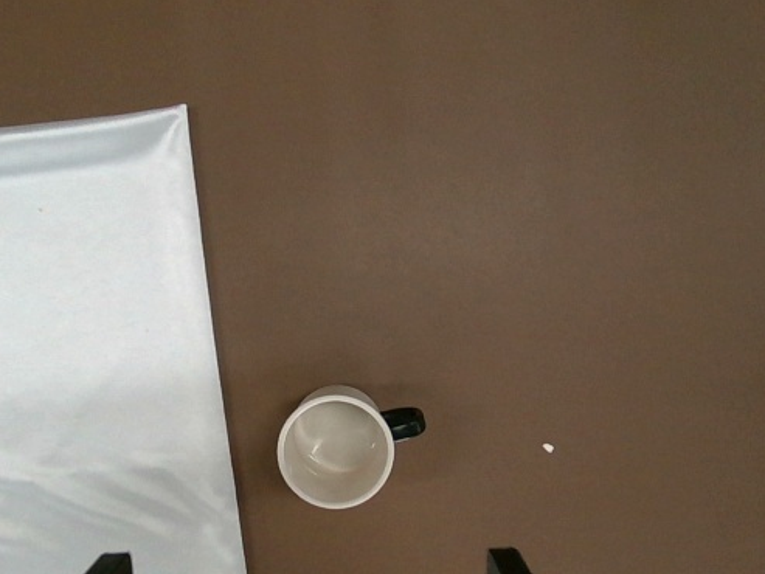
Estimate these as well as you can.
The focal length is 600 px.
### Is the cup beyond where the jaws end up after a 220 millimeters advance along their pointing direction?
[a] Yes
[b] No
[a] Yes

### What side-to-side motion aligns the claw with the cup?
3 millimeters right

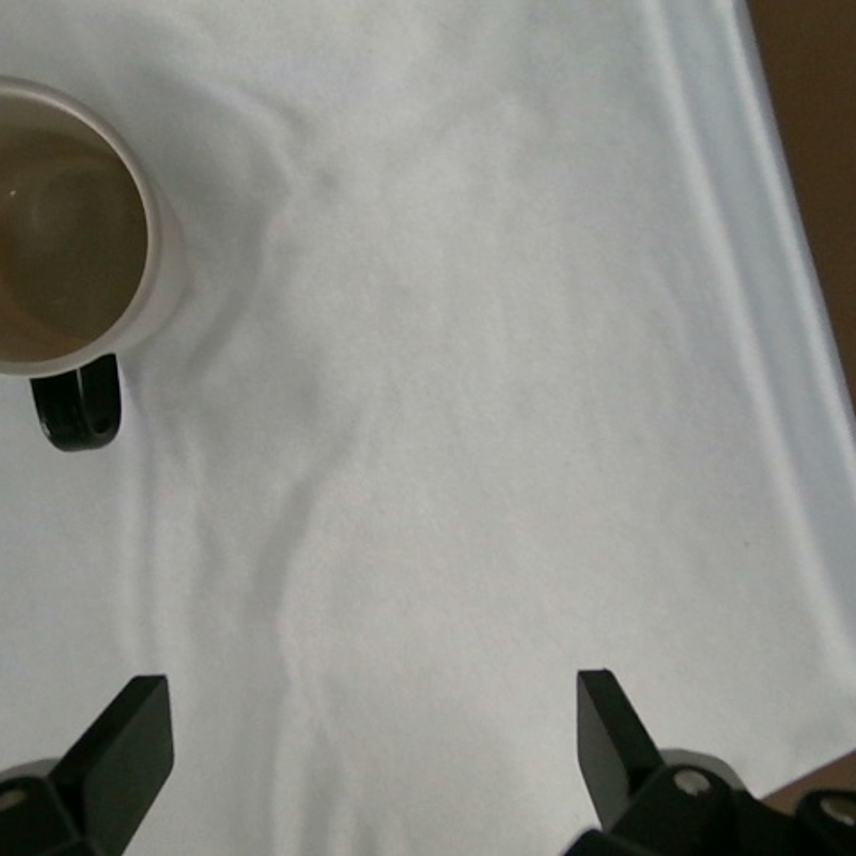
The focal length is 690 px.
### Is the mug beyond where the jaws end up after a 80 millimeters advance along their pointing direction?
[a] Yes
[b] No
[a] Yes

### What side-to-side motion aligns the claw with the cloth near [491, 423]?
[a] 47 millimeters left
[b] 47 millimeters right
[b] 47 millimeters right

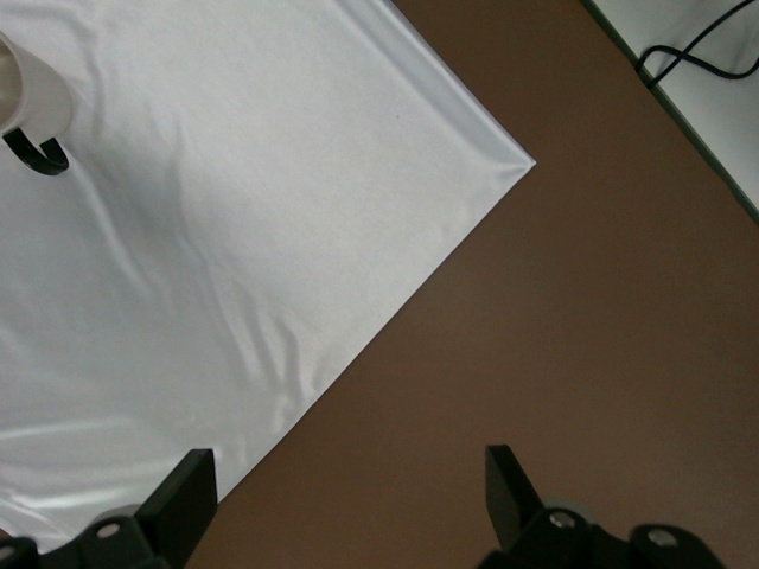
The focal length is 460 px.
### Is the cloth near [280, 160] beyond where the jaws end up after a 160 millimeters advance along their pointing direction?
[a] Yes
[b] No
[a] Yes

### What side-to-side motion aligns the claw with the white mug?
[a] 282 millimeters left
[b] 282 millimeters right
[a] 282 millimeters left

